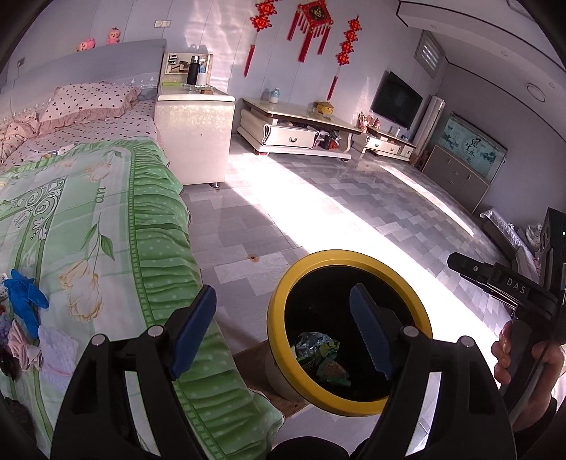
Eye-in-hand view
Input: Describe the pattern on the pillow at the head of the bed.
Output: The pillow is pale pink with small dark spots.
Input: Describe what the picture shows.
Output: A gripper's dark jaws are in front of a yellow-rimmed bin beside a bed with a green and white cover, in a bedroom with a tiled floor, low cabinets, a television and red hanging wall decorations.
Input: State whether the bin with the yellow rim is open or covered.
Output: The bin is open at the top.
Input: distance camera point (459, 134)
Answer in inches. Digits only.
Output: 126.2
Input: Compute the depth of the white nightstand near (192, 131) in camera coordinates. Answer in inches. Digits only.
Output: 40.6
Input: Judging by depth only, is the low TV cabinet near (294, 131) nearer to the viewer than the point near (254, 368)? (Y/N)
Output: N
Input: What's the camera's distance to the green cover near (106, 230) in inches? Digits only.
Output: 11.2
